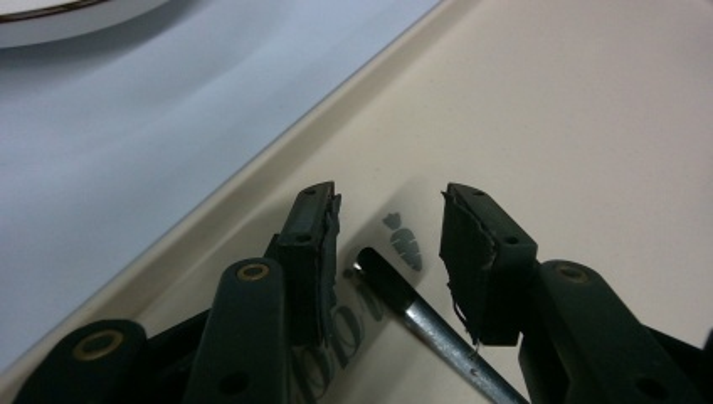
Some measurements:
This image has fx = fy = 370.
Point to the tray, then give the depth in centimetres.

(591, 127), 15.6 cm

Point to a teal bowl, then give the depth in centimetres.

no teal bowl in this image

